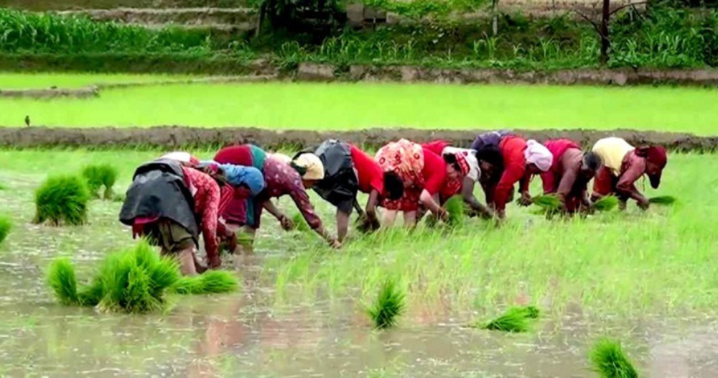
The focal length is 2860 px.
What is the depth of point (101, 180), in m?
20.38
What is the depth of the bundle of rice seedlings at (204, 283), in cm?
1375.7
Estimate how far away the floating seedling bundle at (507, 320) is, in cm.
1237.9
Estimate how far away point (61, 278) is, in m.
12.93
